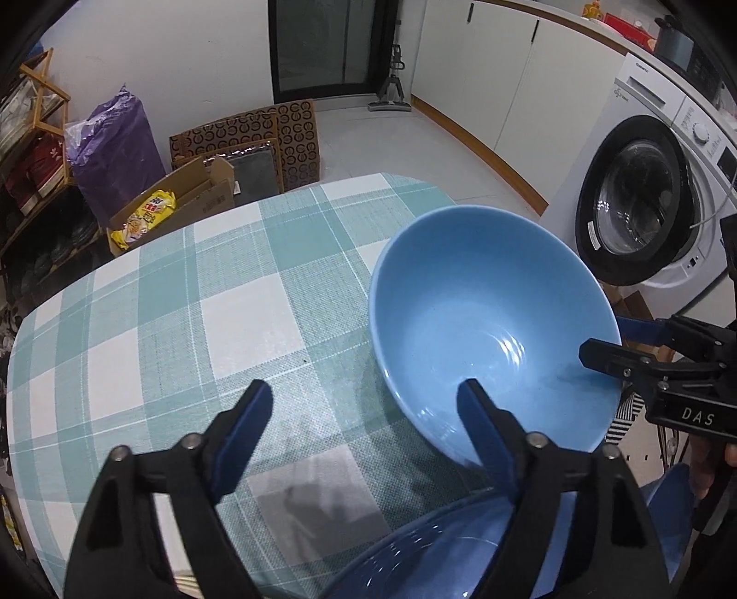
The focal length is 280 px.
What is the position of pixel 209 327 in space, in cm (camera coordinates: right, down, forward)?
(-13.0, 1.8, 20.9)

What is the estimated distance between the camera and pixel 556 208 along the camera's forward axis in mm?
820

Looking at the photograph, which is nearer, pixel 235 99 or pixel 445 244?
pixel 445 244

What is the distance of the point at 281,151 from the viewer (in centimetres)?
81.4

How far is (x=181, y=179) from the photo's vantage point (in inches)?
22.49

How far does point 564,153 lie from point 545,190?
0.20m

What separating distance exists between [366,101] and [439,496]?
1.87 m

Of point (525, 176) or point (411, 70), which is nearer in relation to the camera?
point (525, 176)

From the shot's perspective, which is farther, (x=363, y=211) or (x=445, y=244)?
(x=363, y=211)

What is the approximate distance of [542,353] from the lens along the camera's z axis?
190 millimetres

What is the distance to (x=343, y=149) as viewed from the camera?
1.14 m

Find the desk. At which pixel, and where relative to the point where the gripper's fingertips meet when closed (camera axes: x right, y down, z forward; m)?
(175, 323), offset (-0.166, -0.020, 0.076)

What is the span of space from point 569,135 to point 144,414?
129.2cm

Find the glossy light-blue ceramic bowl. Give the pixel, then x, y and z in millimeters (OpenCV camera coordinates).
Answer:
(488,318), at (101, 10, 217)

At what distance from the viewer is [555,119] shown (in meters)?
0.72

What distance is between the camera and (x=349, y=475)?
16.5cm

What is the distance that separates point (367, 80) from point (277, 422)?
1.84m

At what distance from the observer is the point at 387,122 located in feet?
4.39

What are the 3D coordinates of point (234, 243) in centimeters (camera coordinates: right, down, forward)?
(-13.0, -6.2, 25.3)
